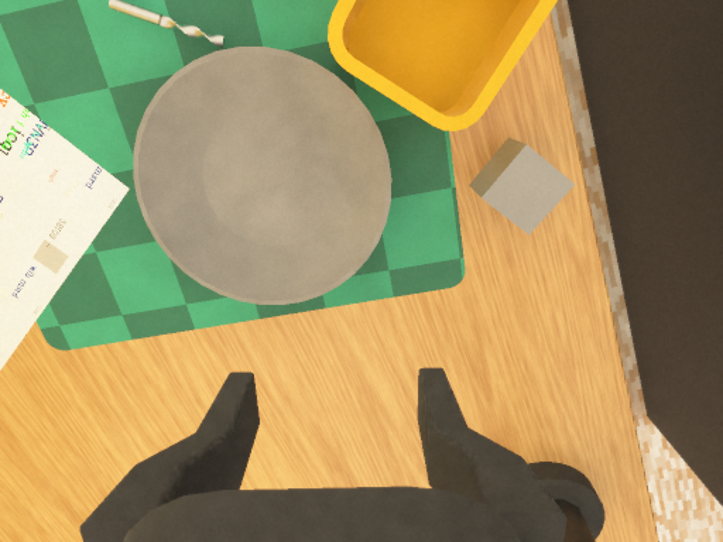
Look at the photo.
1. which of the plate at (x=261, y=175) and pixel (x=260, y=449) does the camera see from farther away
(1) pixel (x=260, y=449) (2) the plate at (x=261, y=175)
1
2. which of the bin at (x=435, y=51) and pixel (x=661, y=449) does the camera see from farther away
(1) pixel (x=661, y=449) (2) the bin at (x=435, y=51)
1
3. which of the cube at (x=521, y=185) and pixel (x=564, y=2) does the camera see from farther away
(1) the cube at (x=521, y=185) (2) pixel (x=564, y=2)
2
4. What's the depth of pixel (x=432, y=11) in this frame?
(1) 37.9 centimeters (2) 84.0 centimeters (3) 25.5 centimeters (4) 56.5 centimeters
3
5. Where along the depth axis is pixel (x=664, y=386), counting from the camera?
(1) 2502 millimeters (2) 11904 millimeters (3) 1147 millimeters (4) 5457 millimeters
3
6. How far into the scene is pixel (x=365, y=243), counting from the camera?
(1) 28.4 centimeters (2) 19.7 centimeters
1
